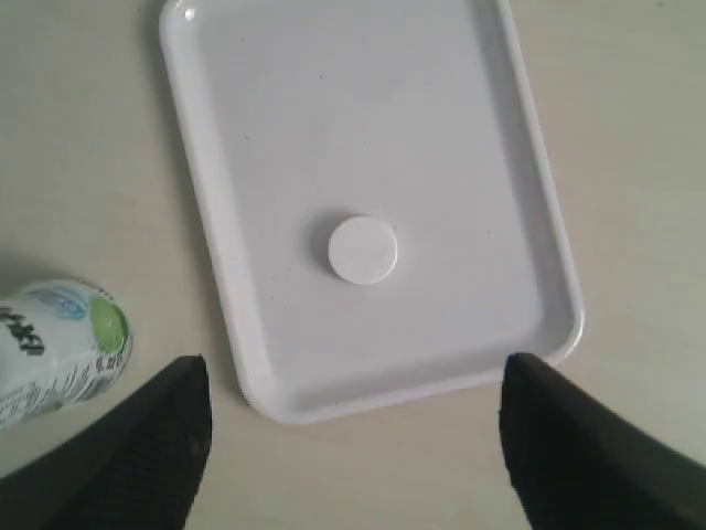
Relative to the jaws, the side-to-side position of the bottle seen at (64, 331) is 13 cm left.
In the photo, the tray seen at (327, 113) is found to the left of the gripper.
Counting only the direction the gripper points, the bottle seen at (64, 331) is ahead of the jaw tips by 12 cm.
